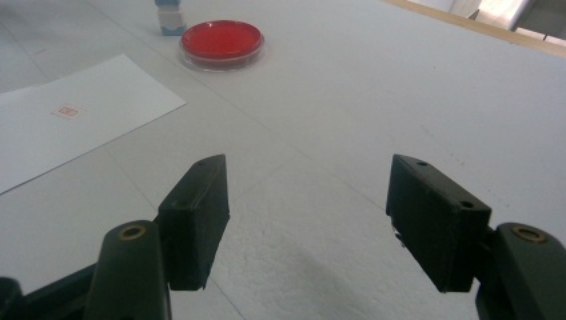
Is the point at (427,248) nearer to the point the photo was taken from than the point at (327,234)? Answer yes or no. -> yes
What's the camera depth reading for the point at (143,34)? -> 30.7 centimeters
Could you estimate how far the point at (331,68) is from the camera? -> 27.0 centimeters
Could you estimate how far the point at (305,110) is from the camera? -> 22.6 centimeters
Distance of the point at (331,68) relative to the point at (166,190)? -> 18.3 centimeters
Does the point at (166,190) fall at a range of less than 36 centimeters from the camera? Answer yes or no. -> yes
